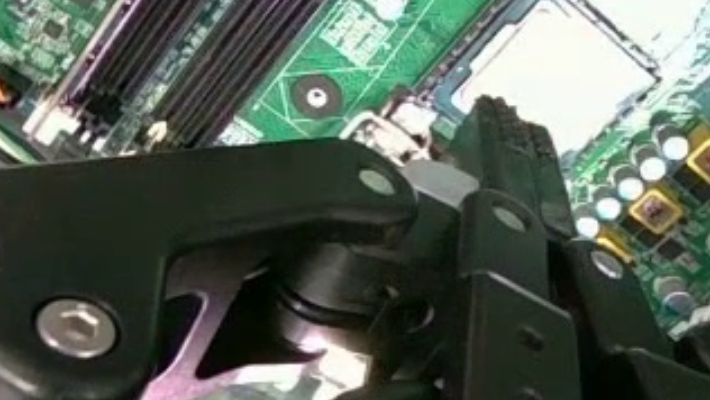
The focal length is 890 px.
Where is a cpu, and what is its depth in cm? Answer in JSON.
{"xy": [560, 64], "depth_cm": 20.3}
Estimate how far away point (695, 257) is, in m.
0.237
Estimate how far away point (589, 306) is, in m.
0.116
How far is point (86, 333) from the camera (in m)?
0.072
